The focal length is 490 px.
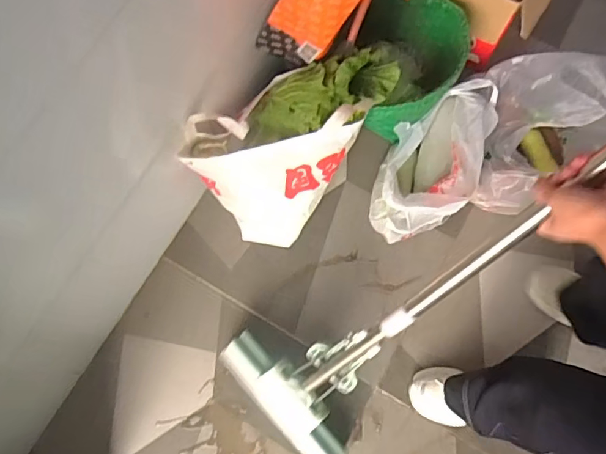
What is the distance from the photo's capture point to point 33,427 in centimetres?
103.1

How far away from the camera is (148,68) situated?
108.3 centimetres

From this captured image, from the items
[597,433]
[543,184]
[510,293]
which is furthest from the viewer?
[510,293]

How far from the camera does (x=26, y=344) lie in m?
1.04

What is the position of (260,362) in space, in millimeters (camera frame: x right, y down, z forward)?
(-92, 291, 1043)

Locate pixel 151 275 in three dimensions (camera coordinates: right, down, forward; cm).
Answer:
(-36.6, 11.7, 117.8)

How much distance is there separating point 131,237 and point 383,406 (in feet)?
2.30

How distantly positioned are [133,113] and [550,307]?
105.4cm

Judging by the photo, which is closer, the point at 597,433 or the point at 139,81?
the point at 597,433

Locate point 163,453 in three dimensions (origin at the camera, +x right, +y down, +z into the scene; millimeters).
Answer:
(-315, 511, 1091)

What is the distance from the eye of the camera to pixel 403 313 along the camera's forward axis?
678mm

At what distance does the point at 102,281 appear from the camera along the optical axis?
3.668 feet

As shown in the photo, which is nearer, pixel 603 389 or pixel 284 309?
pixel 603 389

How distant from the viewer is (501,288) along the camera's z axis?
1.14 meters

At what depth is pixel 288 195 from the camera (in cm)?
103.6

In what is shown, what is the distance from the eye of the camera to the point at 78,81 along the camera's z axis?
105.6 centimetres

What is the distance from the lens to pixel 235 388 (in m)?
1.11

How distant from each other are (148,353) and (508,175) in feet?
3.00

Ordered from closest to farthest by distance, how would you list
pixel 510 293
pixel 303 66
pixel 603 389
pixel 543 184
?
pixel 543 184 → pixel 603 389 → pixel 303 66 → pixel 510 293

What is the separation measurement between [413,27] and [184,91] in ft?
1.96

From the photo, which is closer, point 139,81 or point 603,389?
point 603,389

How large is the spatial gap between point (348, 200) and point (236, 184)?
322 mm

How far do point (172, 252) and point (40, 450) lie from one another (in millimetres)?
508
